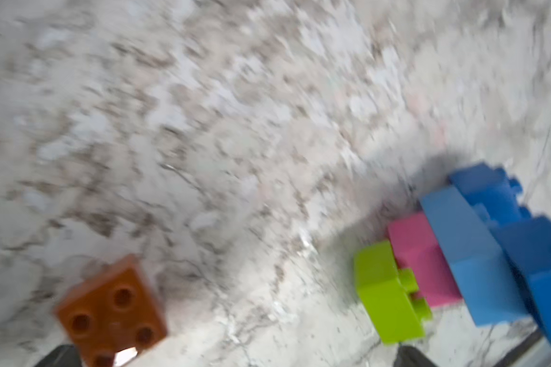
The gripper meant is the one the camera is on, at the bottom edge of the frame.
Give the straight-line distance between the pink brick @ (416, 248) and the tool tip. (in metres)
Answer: About 0.103 meters
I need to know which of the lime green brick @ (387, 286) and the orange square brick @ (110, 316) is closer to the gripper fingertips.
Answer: The orange square brick
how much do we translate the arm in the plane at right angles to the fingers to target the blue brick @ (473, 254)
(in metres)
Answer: Right by 0.096 meters / up by 0.005 meters
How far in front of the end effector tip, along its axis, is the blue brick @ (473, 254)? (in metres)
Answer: About 0.038 meters
